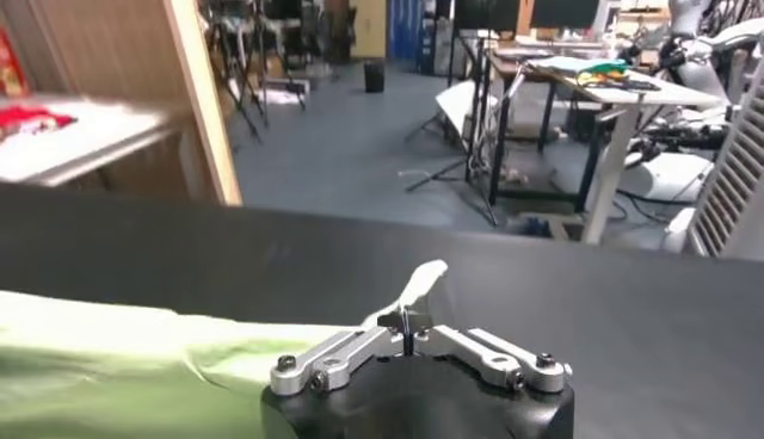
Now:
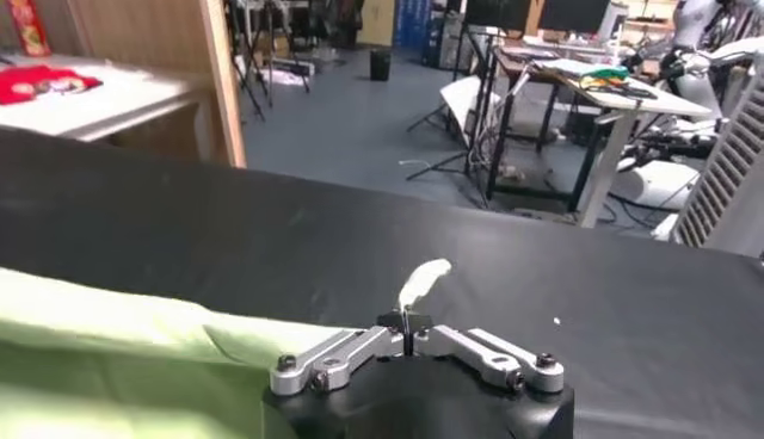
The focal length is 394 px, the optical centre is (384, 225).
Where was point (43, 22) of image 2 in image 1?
[22, 61]
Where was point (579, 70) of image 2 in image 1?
[575, 67]
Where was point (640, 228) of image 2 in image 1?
[653, 225]
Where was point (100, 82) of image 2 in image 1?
[75, 119]
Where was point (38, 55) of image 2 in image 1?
[18, 95]
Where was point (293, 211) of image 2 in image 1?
[263, 251]
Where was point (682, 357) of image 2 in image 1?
[729, 410]
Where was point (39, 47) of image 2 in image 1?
[18, 87]
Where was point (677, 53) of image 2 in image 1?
[676, 41]
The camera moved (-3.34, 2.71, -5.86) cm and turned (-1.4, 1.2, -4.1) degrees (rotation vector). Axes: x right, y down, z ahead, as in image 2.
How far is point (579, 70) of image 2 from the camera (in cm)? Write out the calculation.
In image 1: (575, 67)
Lens distortion: small
With the camera's turn undone = (575, 67) rotated by (1.4, -1.2, 4.1) degrees = (578, 71)
Shift in x = 578 - 579 = -1 px, too small to triangulate
Estimated depth ≈ 150.9 cm
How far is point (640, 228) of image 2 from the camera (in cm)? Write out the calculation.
In image 1: (653, 225)
Lens distortion: small
With the camera's turn undone = (653, 225) rotated by (1.4, -1.2, 4.1) degrees = (641, 234)
Shift in y = 234 - 228 = 6 px, too small to triangulate
Estimated depth ≈ 215.2 cm
